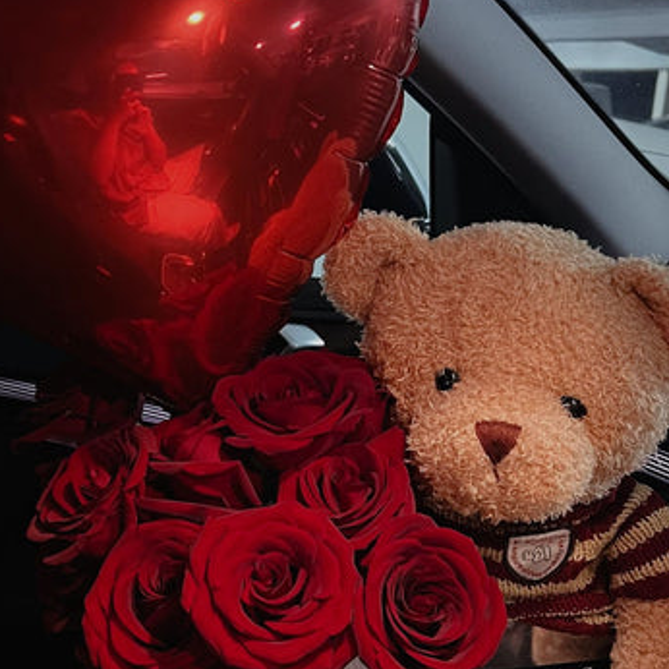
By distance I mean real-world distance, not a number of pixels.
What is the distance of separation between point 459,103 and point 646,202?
23 cm

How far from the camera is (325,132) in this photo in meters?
0.73

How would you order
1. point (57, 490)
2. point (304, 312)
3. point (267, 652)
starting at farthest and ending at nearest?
point (304, 312)
point (57, 490)
point (267, 652)

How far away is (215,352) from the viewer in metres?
0.81

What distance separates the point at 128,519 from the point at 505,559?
27 centimetres

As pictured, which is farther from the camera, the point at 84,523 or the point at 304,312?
the point at 304,312

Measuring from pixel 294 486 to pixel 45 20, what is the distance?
12.4 inches

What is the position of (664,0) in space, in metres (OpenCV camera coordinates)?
(3.79, -3.83, 14.30)

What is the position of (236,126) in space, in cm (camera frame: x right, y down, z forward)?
(-6, -12, 71)

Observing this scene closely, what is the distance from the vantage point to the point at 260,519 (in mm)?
688

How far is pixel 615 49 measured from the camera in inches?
568

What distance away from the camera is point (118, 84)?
0.70 metres

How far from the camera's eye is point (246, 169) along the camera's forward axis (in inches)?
28.3

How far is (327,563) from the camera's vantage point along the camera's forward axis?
67cm

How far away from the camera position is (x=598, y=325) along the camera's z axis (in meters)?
0.81

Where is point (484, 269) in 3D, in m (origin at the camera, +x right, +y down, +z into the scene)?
(0.10, -0.04, 0.84)

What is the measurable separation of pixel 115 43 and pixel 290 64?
0.33 ft

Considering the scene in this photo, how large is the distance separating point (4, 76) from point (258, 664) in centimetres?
37

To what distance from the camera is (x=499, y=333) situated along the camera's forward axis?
0.80 meters

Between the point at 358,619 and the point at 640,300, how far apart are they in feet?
1.04

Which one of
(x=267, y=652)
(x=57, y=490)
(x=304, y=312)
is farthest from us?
(x=304, y=312)
